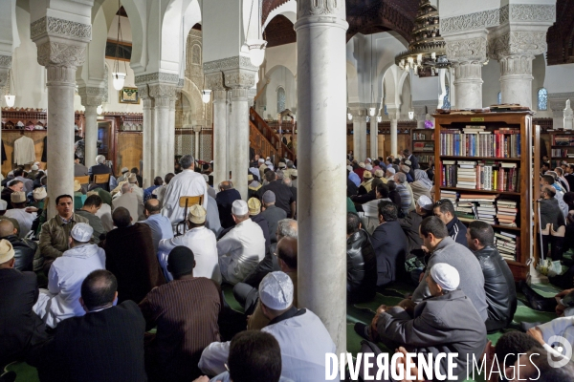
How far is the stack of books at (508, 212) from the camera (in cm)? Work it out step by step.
Edges: (507, 199), (507, 226)
Real size ≈ 28.4 cm
Size in the image = 226 - 199 = 27 px
Focal length ≈ 460 px
Distance = focal length × real size / size in the image = 460 × 28.4 / 27 = 483.9 cm
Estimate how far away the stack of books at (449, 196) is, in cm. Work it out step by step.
Edges: (440, 197), (457, 197)
Real size ≈ 20.3 cm
Size in the image = 457 - 440 = 17 px
Distance = focal length × real size / size in the image = 460 × 20.3 / 17 = 549.3 cm
